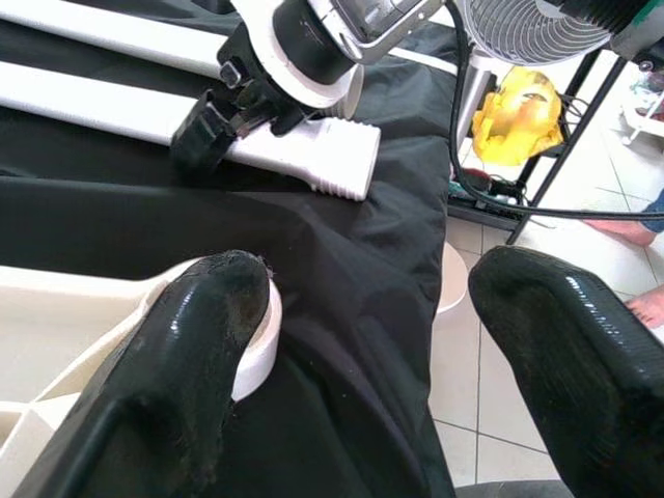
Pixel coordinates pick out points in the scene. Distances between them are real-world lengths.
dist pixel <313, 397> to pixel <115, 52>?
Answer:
approx. 31.4 centimeters
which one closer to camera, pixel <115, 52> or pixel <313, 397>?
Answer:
pixel <313, 397>
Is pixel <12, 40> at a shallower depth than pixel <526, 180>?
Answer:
yes
